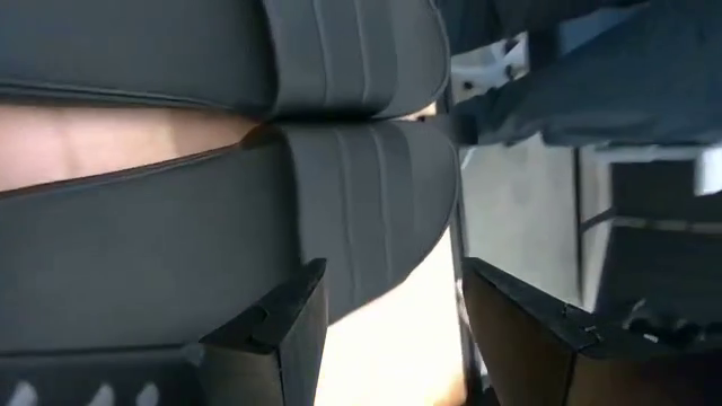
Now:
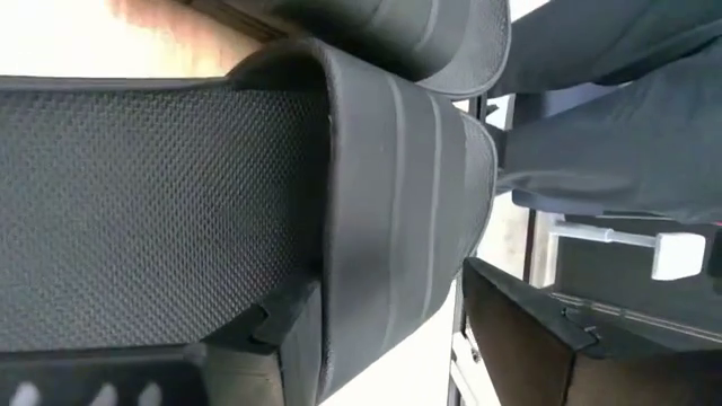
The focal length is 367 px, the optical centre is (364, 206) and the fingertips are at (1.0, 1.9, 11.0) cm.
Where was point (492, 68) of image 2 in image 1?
[440, 78]
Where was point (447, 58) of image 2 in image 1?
[388, 99]
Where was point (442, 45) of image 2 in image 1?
[380, 95]
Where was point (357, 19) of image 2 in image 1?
[315, 105]
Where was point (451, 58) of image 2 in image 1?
[392, 97]
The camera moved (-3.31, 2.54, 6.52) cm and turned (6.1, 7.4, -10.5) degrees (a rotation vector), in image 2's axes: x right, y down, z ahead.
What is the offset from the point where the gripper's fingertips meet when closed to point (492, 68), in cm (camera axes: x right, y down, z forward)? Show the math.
Match in image 1: (440, 78)
Lens distortion: small
Without the rotation = (440, 78) rotated by (-6.1, -7.4, 10.5) degrees = (408, 133)
Parallax in x = 408 - 492 = -84 px
Pixels from centre = 408 - 364 = 44 px
Depth = (focal length × move right - pixels from centre × move ahead) / parallax = (367 × (-3.31) - 44 × 6.52) / (-84) = (-1214.77 - 286.88) / (-84) = -1501.65 / (-84) = 17.9 cm
Right of the camera = (x - centre x) × depth / focal length = (492 - 364) × 17.9 / 367 = 6.2 cm
Down from the camera = (y - centre y) × depth / focal length = (68 - 206) × 17.9 / 367 = -6.7 cm
From the fingertips = (right, down, depth) - fingertips = (6.2, -6.7, 17.9) - (1.0, 1.9, 11.0) = (5.2, -8.6, 6.9) cm
Is that point where the fingertips would close? no
